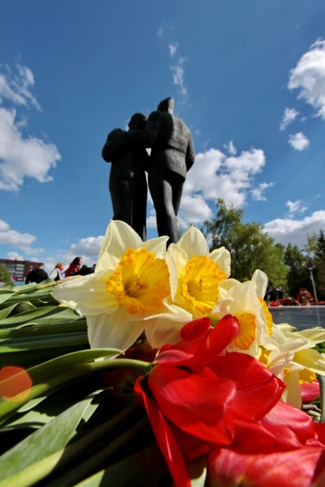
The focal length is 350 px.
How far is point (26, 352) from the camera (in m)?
0.25
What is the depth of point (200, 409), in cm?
22.5
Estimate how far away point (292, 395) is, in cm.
25.8
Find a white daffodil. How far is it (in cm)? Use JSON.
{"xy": [124, 291], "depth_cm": 25.5}
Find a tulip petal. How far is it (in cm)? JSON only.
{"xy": [194, 401], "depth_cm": 22.6}
